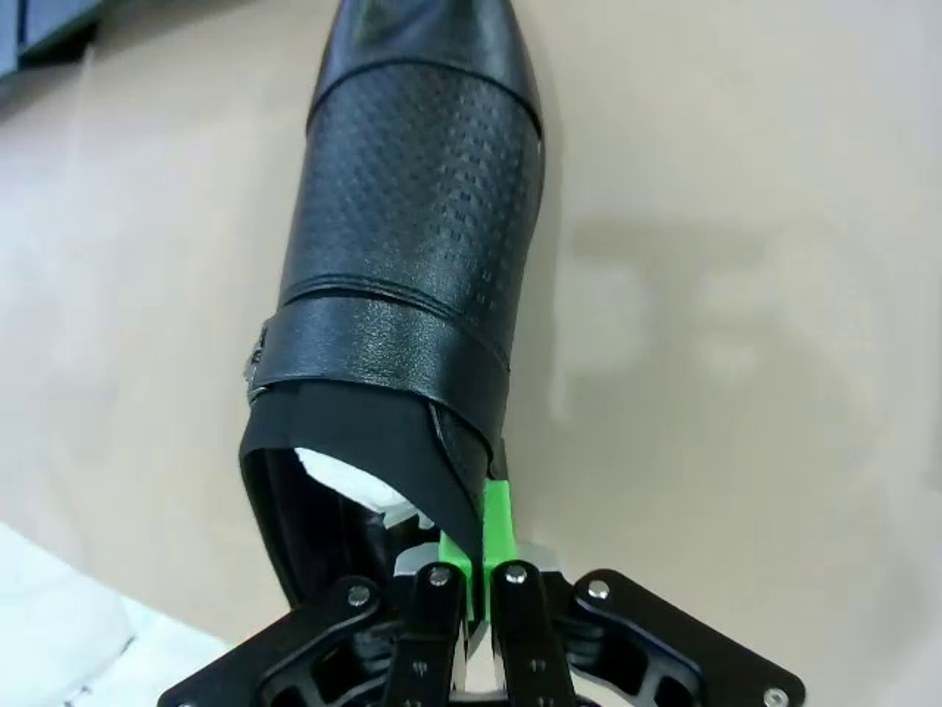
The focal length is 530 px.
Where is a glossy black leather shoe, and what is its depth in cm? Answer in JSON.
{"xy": [380, 367], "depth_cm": 11.1}
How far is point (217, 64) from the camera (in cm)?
23.3
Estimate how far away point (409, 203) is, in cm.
12.2
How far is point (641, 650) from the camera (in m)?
0.086
